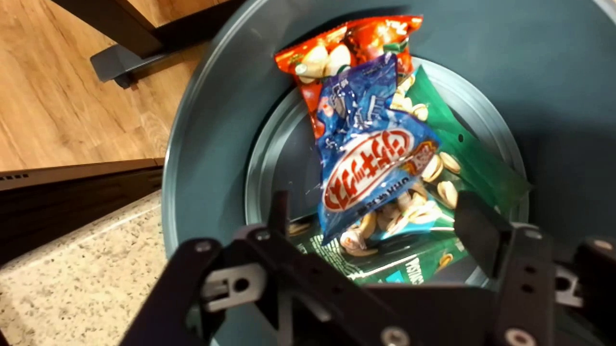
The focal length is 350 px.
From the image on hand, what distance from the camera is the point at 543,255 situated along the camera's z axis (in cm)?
10.6

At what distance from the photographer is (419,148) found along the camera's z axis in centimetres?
22.4

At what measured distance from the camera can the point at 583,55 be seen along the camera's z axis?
0.219m

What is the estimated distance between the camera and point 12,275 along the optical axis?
0.965ft

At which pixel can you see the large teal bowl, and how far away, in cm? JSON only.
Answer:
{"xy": [206, 144], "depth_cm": 21.1}

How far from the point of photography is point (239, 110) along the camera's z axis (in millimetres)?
230

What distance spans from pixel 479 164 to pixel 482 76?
0.068 metres

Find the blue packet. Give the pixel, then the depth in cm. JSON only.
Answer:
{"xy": [365, 149], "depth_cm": 22.7}

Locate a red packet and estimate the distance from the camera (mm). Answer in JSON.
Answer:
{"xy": [384, 36], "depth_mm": 237}

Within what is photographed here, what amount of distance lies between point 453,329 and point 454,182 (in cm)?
19.9

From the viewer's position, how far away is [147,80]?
110.6 centimetres

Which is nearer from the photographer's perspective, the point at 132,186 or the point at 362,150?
the point at 362,150

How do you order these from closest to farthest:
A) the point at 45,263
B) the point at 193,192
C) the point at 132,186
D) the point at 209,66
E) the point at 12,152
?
the point at 209,66, the point at 193,192, the point at 45,263, the point at 132,186, the point at 12,152

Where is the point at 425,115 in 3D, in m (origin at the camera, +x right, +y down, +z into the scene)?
(0.085, -0.043, 0.260)

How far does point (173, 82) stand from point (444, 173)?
3.420 ft

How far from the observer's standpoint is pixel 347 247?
248 mm

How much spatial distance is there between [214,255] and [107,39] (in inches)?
48.25

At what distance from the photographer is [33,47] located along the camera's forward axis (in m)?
1.070

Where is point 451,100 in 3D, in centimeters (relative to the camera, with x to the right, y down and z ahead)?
(11.2, -5.9, 28.1)

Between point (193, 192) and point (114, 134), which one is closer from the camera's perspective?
point (193, 192)
